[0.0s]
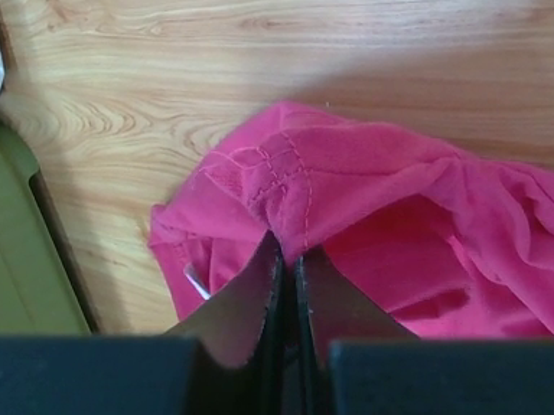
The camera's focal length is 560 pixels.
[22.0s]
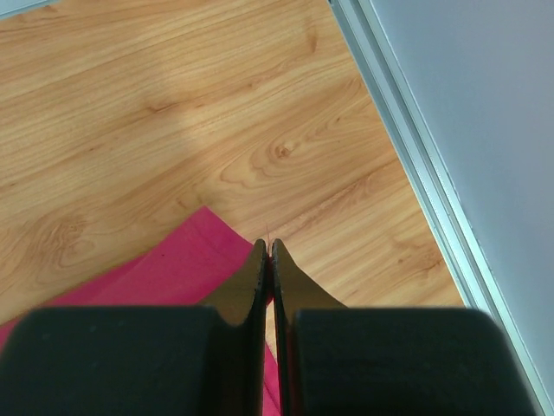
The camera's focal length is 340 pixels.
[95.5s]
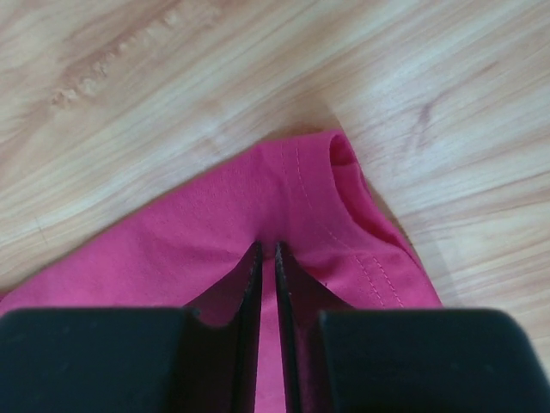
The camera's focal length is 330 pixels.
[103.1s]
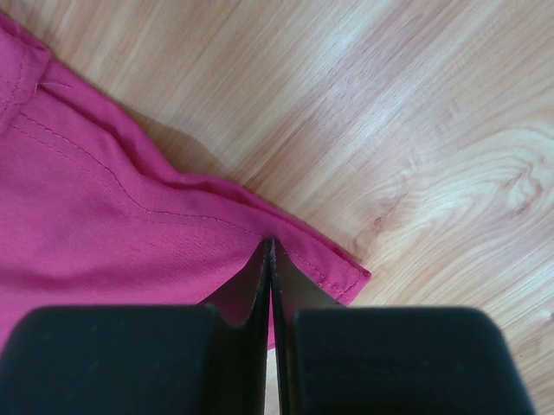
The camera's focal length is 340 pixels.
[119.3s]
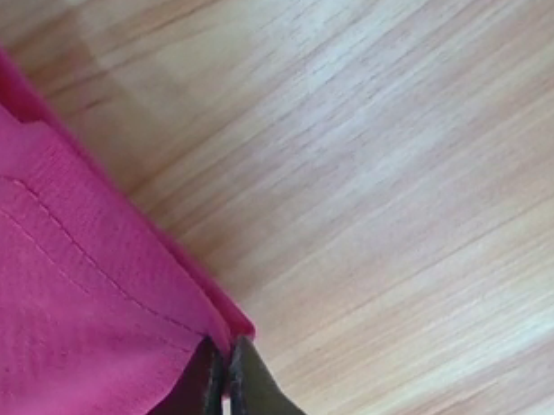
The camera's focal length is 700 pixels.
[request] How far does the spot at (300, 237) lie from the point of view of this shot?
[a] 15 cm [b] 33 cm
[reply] [a] 15 cm
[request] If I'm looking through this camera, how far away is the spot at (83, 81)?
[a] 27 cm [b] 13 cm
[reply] [b] 13 cm
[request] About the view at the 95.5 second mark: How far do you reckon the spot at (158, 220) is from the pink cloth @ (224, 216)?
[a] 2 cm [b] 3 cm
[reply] [b] 3 cm
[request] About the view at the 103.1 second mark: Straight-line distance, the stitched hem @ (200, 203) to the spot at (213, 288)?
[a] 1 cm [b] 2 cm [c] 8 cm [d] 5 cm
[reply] [d] 5 cm
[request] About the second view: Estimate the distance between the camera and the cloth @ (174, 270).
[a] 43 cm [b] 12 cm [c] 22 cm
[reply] [c] 22 cm
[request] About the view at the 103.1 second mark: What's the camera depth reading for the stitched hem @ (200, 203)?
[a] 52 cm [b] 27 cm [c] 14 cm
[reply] [c] 14 cm
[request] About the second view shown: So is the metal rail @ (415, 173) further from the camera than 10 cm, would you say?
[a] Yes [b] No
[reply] [a] Yes
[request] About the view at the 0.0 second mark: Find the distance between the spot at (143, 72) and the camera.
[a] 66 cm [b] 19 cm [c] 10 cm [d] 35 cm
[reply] [d] 35 cm
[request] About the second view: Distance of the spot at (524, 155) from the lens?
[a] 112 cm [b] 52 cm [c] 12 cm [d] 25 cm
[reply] [d] 25 cm
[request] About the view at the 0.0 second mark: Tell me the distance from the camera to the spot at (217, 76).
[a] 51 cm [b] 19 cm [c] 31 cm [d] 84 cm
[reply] [c] 31 cm
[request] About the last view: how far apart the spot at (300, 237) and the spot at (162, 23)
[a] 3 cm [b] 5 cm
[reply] [b] 5 cm
